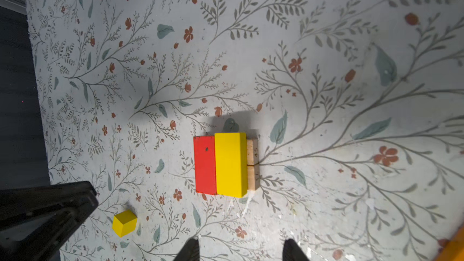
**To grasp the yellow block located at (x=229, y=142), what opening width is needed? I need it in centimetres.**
3.2 centimeters

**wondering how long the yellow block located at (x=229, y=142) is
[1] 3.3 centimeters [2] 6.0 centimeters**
2

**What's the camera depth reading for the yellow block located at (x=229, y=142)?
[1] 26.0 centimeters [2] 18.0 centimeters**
2

